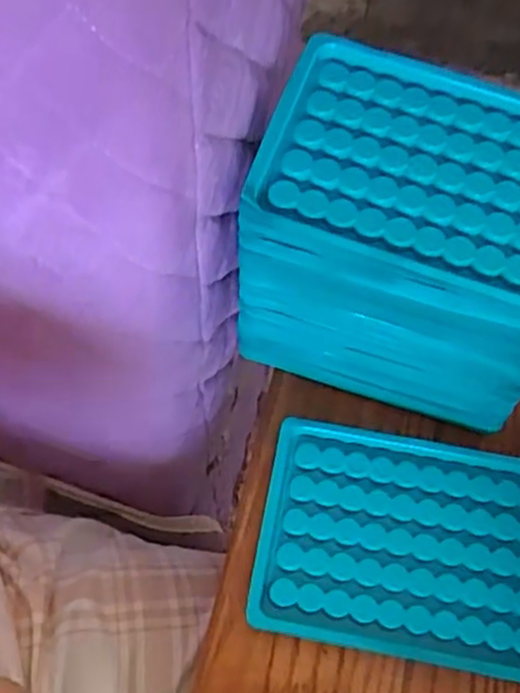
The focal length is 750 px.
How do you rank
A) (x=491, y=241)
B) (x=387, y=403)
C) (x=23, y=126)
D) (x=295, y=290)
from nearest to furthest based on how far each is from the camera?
(x=23, y=126) < (x=491, y=241) < (x=295, y=290) < (x=387, y=403)

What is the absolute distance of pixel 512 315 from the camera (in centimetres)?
27.5

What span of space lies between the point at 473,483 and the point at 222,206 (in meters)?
0.165

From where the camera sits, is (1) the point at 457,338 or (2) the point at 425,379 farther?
(2) the point at 425,379

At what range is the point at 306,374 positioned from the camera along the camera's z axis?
1.197 ft

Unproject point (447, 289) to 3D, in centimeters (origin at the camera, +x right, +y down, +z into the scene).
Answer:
(6.9, -2.1, 27.7)

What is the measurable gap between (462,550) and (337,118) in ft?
0.621

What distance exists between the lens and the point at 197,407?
0.393 metres

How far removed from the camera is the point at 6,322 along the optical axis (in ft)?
1.052

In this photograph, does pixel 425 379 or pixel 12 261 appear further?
pixel 425 379

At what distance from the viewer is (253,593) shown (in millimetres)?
312

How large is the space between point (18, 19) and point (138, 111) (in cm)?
4.1

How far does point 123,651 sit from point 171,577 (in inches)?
1.78

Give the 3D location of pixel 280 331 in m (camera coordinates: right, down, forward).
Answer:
(0.009, -0.006, 0.342)

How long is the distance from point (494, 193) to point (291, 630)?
7.55 inches

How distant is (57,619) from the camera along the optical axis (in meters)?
0.333

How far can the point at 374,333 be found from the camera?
0.317 metres

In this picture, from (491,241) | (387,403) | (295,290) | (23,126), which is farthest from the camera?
(387,403)

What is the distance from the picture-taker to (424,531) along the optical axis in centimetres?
32.8

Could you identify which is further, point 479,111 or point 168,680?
point 168,680

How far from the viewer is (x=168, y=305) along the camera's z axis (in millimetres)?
309

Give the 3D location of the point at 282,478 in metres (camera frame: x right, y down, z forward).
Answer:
(0.010, 0.060, 0.337)

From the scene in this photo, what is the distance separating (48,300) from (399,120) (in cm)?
15.7
